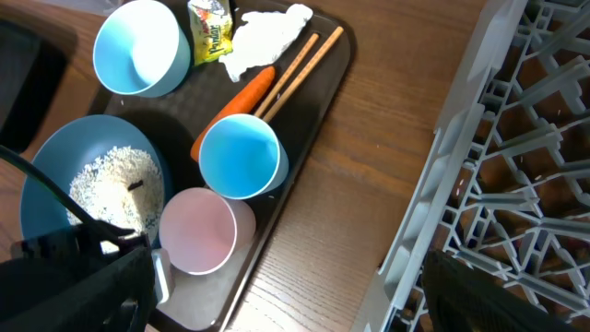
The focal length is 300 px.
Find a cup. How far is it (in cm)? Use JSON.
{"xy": [142, 51], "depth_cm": 39.2}
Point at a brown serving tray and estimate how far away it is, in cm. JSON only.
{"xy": [171, 116], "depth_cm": 38.2}
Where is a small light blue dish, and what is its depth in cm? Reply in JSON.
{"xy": [83, 141], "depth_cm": 38.0}
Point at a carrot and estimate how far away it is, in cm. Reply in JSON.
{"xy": [251, 95], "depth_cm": 34.0}
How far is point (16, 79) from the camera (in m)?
0.403
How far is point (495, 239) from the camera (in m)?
0.273
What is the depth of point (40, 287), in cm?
15.7
